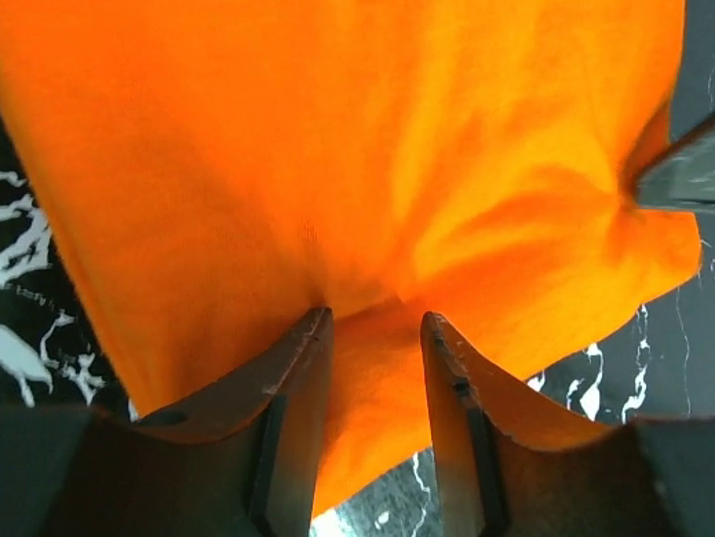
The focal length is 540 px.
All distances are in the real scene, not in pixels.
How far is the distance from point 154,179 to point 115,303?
0.030 metres

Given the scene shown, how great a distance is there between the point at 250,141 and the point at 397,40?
0.050 m

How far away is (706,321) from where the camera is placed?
30.4 cm

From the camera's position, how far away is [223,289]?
0.138m

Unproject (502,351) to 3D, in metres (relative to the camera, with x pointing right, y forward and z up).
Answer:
(0.048, 0.177, -0.028)

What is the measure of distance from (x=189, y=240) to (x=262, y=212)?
2.0 centimetres

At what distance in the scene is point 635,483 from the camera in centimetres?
3.6

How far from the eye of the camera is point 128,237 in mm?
125

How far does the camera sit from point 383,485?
194 mm

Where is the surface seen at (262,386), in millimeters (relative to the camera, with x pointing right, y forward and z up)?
(-16, 93, -20)

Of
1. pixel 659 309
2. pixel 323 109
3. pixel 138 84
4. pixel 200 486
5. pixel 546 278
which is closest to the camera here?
pixel 200 486

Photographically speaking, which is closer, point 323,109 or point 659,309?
point 323,109

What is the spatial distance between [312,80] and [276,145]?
1.9cm

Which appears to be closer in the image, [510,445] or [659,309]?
[510,445]

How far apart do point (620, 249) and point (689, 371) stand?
15.8cm

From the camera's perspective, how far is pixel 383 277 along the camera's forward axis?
0.160m

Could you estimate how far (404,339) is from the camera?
0.537 ft

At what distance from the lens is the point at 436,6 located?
0.147m

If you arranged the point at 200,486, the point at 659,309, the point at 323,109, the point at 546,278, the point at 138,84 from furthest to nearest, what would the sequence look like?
the point at 659,309 > the point at 546,278 > the point at 323,109 > the point at 138,84 > the point at 200,486

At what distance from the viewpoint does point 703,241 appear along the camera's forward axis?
28.2cm

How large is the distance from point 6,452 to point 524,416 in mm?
65

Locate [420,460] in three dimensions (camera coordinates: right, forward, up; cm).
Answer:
(2.4, 20.2, -7.2)

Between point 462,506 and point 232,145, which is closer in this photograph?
point 462,506
